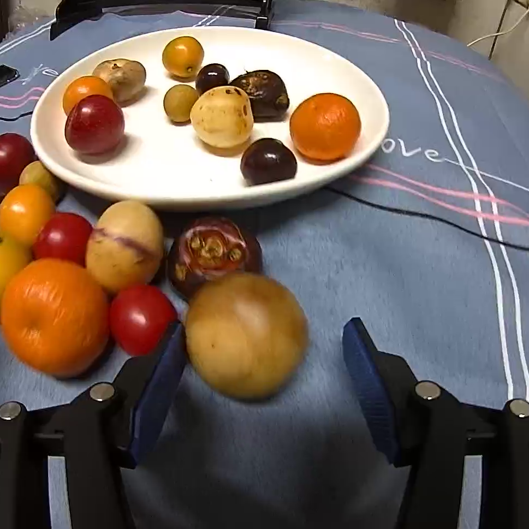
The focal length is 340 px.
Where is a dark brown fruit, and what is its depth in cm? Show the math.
Pixel: (213, 253)
Edges: (167, 268), (251, 237)
Span in the image = sqrt((251 - 167)^2 + (268 - 237)^2) = 90 px
Real span: about 3.8 cm
Depth = focal length * real span / span in the image = 340 * 3.8 / 90 = 14.4 cm
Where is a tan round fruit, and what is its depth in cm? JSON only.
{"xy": [246, 335], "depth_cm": 10.2}
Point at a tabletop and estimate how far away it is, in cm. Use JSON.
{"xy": [434, 299], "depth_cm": 15.2}
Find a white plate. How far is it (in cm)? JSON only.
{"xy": [347, 65], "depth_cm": 25.3}
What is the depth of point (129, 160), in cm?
19.2
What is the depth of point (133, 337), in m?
0.111
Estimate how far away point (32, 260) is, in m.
0.125
